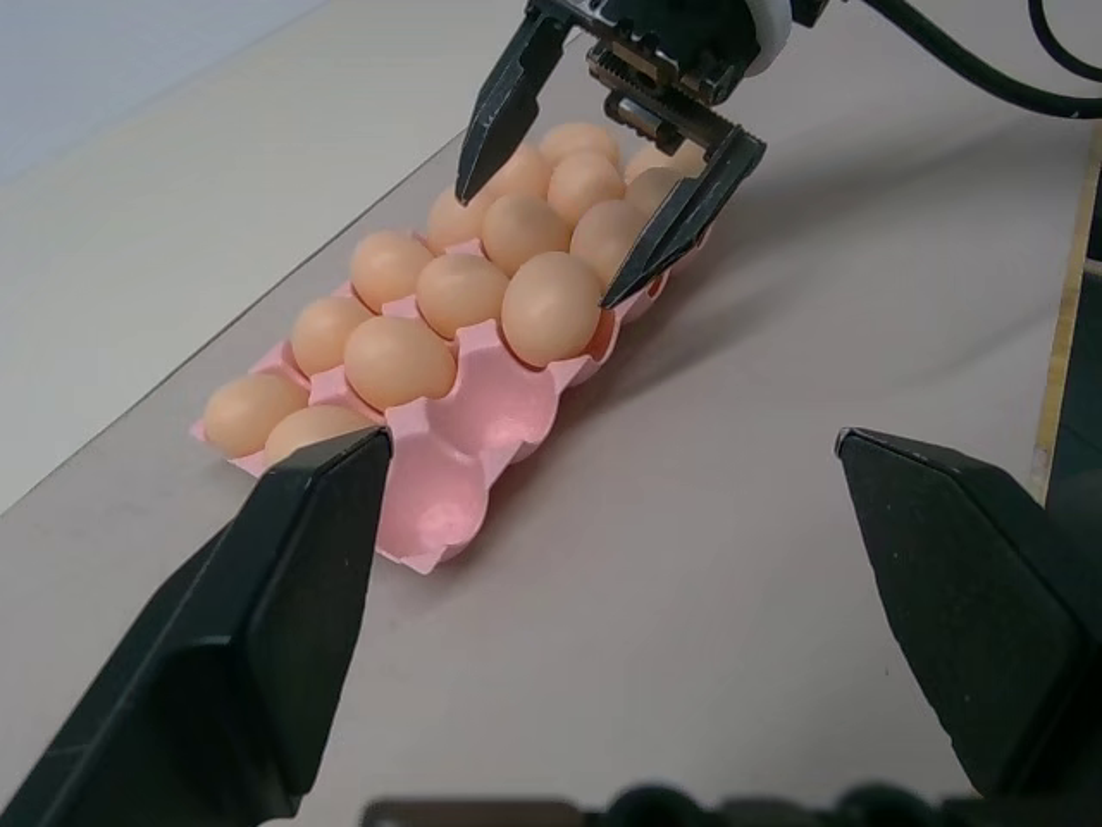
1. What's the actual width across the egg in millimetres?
38
